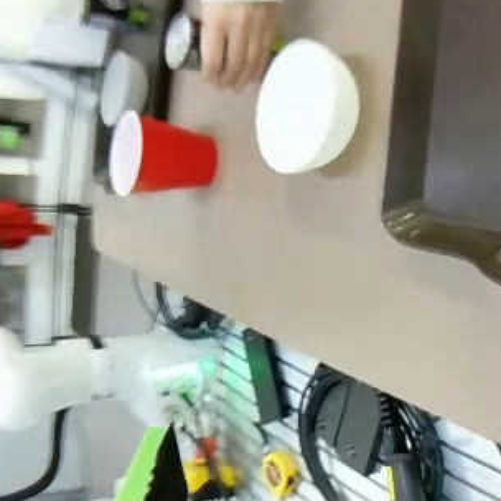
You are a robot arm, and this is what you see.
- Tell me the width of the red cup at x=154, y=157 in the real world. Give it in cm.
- Around 7.9 cm.
